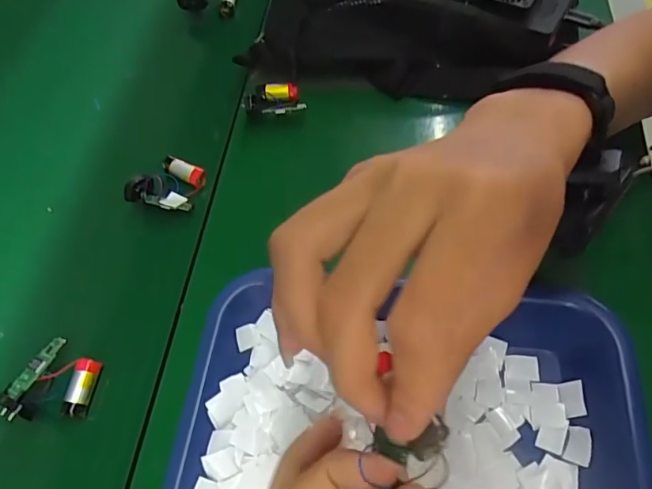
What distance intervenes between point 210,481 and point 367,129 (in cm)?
32.5

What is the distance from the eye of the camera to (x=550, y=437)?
0.914 ft

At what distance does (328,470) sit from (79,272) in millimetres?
292

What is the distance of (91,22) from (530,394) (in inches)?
21.05

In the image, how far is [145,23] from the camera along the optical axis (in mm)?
508

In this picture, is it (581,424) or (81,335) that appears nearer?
(581,424)

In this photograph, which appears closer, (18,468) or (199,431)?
(199,431)

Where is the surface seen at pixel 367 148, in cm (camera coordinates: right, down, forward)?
(4.2, -9.6, 48.1)

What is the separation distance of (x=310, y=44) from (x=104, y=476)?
1.247ft

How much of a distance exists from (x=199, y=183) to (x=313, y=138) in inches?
5.01

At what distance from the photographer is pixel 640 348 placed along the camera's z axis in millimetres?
331

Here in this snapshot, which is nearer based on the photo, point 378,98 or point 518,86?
point 518,86

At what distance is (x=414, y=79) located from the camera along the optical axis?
423mm

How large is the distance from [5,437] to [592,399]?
37.8 cm

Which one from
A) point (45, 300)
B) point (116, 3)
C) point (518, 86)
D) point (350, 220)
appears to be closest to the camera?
point (350, 220)

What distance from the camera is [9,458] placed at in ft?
1.063

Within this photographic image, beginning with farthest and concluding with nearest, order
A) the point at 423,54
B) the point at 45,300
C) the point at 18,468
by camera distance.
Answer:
1. the point at 423,54
2. the point at 45,300
3. the point at 18,468

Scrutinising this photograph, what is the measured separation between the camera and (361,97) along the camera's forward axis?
0.436 meters

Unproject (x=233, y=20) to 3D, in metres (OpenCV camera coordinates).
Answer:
(-0.099, -0.241, 0.518)

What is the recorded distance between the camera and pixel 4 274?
1.243 feet

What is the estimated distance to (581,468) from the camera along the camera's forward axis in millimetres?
264

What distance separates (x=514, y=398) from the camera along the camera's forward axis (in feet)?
0.951

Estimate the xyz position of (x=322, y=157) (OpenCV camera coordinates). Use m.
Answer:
(-0.004, -0.089, 0.495)
